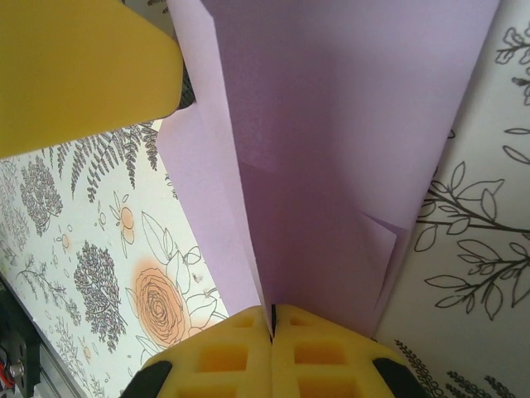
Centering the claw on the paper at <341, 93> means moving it 1.7 centimeters right and 6.2 centimeters up.
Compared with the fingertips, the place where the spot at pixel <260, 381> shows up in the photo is lower.
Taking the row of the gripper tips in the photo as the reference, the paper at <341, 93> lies above it.
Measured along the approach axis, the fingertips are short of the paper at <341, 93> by 1.4 centimeters.
